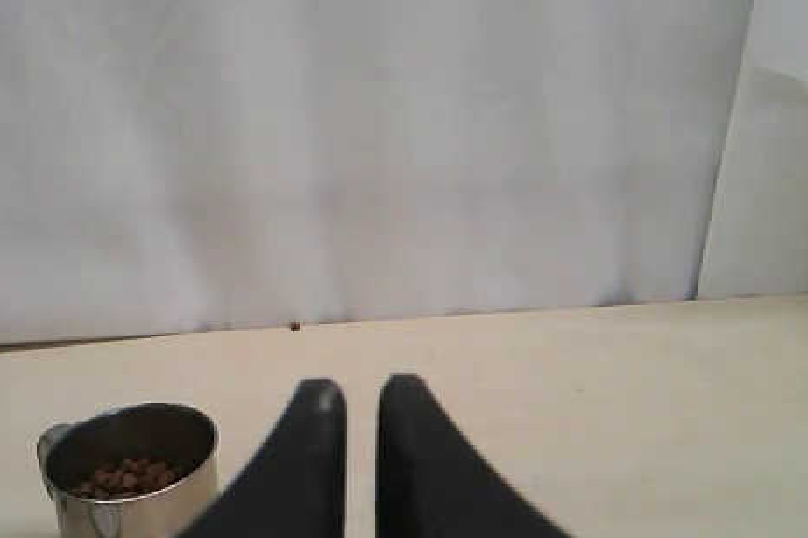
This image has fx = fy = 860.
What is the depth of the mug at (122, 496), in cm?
38.3
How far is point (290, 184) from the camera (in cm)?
68.9
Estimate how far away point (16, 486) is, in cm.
53.0
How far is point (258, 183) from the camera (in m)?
0.686
